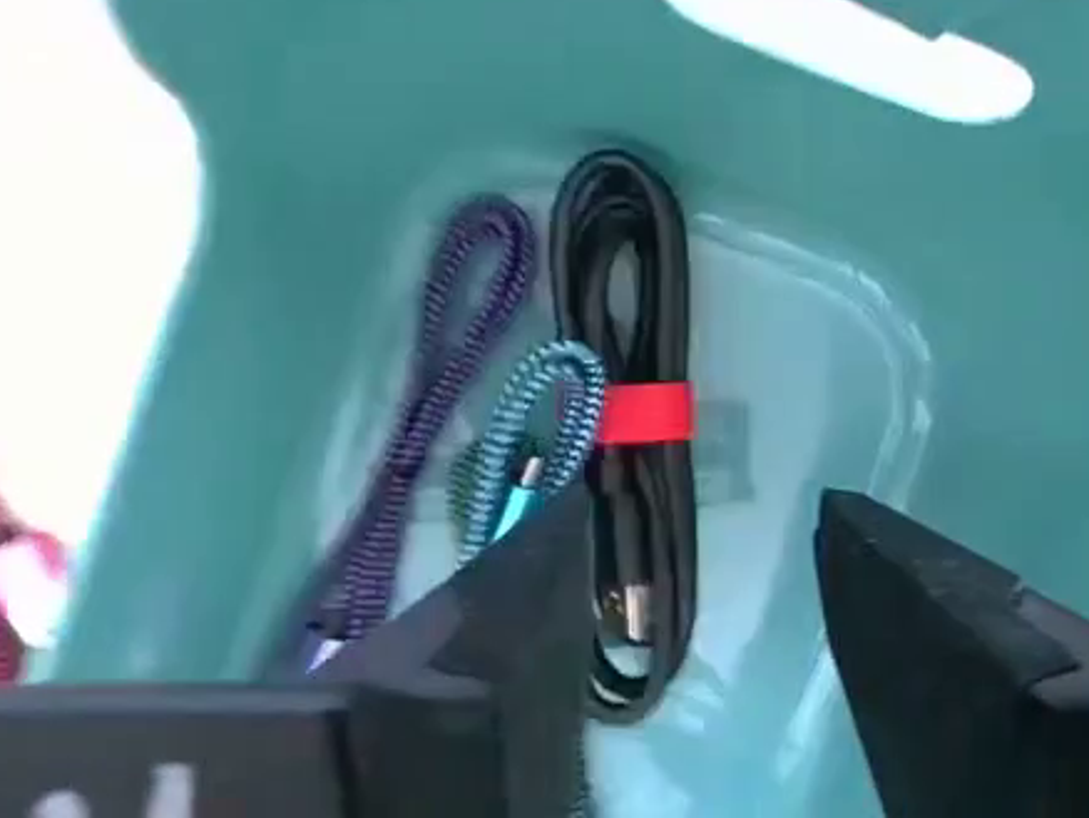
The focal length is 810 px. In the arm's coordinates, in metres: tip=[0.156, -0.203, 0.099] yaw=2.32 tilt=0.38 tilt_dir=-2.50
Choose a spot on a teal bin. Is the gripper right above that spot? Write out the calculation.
Teal bin: at (1010, 366)
Going straight down, the gripper lands at: (663, 456)
Offset right in the image ≈ 0.085 m
Offset up in the image ≈ 0.022 m
Image right, in the arm's axes = (cos(yaw), sin(yaw)) = (cos(2.32), sin(2.32)) = (-0.681, 0.732)
Image up, in the arm's axes = (-sin(yaw), cos(yaw)) = (-0.732, -0.681)
Move = offset right × image right + offset up × image up = 0.085 × (-0.681, 0.732) + 0.022 × (-0.732, -0.681) = (-0.074, 0.047) m
New position = tip + move = (0.156, -0.203) + (-0.074, 0.047) = (0.082, -0.156) m
Distance to move = √((-0.074)² + 0.047²) = 0.088 m
Lined up (within 0.02 m)? 0.088 ≥ 0.02, so no
